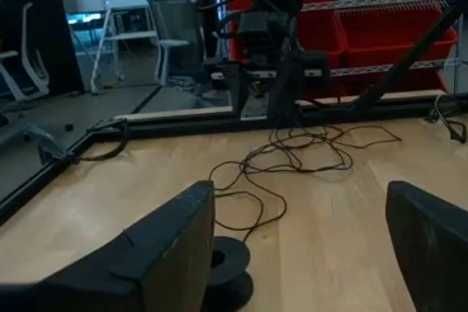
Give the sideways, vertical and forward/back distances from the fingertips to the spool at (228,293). left: 45mm, down: 190mm, forward: 178mm
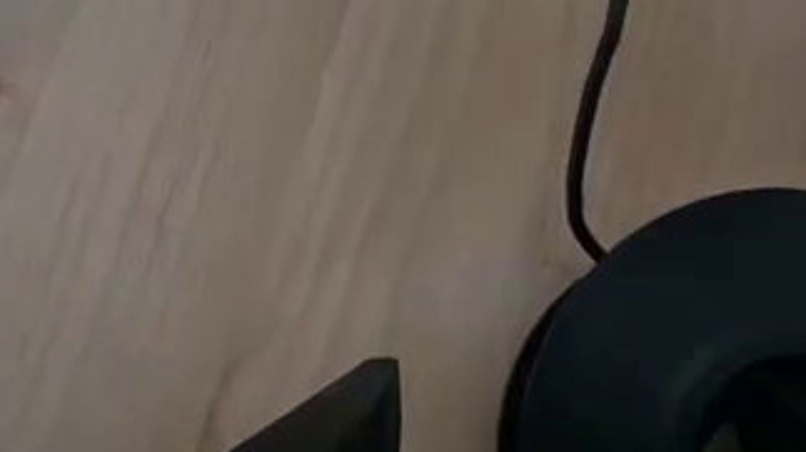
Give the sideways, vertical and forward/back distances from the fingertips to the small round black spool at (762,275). right: 23mm, up: 18mm, back: 0mm
